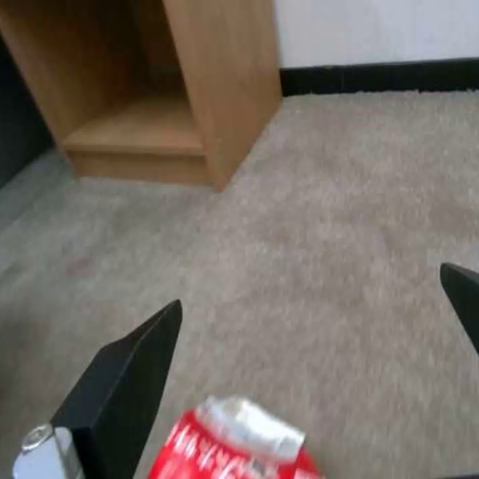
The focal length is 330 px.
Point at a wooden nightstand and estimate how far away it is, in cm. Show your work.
Location: (169, 100)
Edges: (32, 95), (281, 95)
Size in pixels = 281 − 32 = 249 px
True size ≈ 49.5 cm
Distance from the camera = focal length × true size / size in pixels = 330 × 49.5 / 249 = 65.6 cm
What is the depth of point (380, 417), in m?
0.289
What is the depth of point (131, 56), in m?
0.812
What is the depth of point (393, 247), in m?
0.414
